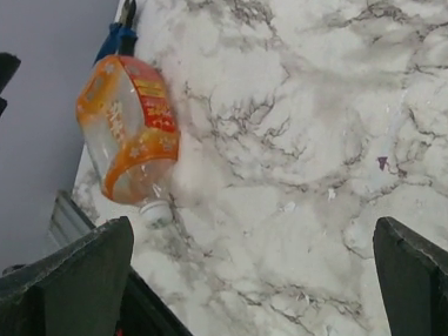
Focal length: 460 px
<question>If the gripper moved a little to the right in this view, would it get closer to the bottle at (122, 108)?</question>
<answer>No</answer>
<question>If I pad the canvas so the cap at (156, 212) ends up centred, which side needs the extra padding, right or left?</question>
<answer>Left</answer>
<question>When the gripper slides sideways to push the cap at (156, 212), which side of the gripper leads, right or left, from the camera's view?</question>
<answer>Left</answer>
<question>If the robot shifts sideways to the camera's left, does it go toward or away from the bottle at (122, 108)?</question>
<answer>Toward</answer>
